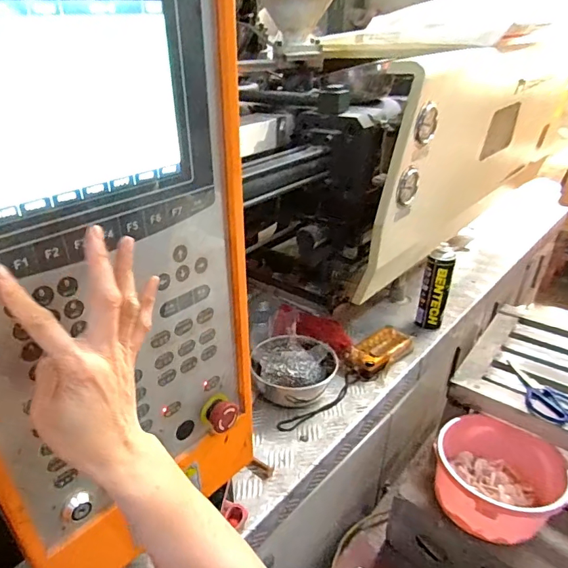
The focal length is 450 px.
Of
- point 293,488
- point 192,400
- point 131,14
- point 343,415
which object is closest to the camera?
point 131,14

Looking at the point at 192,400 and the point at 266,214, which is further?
the point at 266,214

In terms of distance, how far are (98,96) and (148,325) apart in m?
0.168

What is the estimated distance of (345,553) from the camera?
0.964 m

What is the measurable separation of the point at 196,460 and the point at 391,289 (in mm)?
882

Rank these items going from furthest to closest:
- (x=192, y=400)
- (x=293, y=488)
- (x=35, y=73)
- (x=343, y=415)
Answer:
(x=343, y=415) → (x=293, y=488) → (x=192, y=400) → (x=35, y=73)

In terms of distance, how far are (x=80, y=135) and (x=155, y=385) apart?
0.782 feet

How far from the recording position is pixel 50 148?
29.9 cm

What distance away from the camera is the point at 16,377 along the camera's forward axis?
0.314 m

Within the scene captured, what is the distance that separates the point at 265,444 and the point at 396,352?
37.9 cm

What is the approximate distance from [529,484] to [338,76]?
93.8 cm

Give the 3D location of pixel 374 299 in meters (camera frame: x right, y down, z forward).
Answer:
(0.242, 0.048, 1.264)

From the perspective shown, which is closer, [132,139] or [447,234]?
[132,139]

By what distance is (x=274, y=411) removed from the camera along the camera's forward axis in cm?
89.9

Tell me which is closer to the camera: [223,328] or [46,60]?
[46,60]

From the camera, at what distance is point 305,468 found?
0.780m

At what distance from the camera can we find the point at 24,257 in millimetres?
297

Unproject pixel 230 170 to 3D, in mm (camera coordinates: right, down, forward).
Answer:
(-50, -101, 412)

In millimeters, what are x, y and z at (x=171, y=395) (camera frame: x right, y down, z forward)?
(-119, 119, 451)

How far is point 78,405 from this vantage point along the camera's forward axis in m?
0.273

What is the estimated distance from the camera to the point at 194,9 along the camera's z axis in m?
0.346

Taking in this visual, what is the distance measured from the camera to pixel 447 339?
119.8 centimetres

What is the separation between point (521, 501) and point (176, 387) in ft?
2.477
